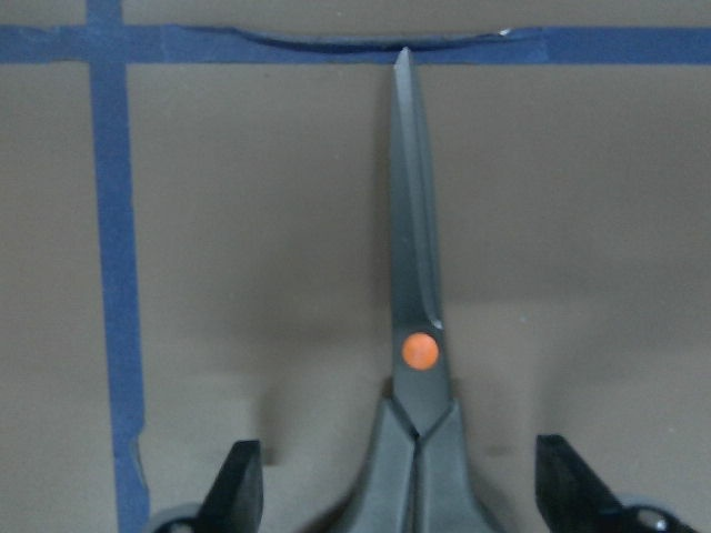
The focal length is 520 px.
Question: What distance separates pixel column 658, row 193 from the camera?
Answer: About 14.9 cm from the camera.

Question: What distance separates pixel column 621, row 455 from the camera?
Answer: About 15.9 cm from the camera.

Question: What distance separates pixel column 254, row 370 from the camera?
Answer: About 15.3 cm from the camera.

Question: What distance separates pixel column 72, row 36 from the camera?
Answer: About 14.0 cm from the camera.

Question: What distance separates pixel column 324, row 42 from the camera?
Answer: About 14.2 cm from the camera.

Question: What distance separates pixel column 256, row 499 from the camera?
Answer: About 13.9 cm from the camera.

